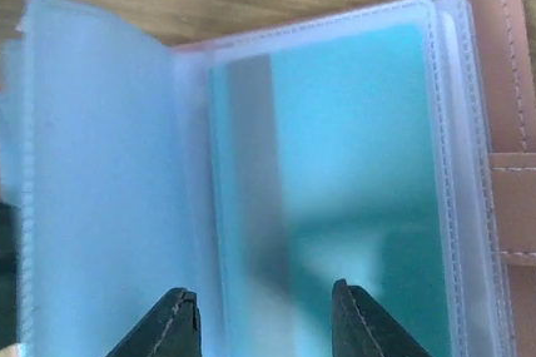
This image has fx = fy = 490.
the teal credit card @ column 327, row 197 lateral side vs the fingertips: right
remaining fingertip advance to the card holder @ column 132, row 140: 0.029m
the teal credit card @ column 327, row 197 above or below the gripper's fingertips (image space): above
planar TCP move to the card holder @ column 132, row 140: left: 0.030m, then up: 0.024m
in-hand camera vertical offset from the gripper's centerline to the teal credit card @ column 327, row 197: up: 0.014m
